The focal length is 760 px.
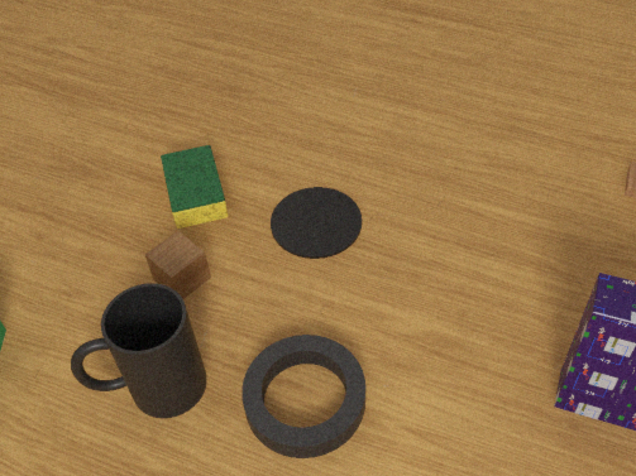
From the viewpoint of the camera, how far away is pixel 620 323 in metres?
0.565

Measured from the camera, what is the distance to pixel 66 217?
858 millimetres

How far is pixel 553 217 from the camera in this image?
82.7 centimetres

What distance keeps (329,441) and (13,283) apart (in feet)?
1.249

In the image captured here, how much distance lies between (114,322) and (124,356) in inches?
1.85

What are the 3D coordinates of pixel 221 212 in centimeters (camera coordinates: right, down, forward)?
(-10.5, -2.8, 83.7)

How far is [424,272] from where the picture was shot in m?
0.788

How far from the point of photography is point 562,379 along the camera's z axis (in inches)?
26.55

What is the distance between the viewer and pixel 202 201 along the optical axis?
81.9 centimetres

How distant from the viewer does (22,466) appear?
2.213 ft

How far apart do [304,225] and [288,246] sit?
0.110 ft

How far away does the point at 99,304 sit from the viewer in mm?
780

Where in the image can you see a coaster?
(316, 222)

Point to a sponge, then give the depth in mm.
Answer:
(194, 186), 834 mm

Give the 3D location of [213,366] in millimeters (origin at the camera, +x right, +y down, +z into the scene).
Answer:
(-99, 122, 728)

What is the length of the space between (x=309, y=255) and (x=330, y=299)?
0.193 ft

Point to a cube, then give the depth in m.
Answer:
[178,264], 0.755 m
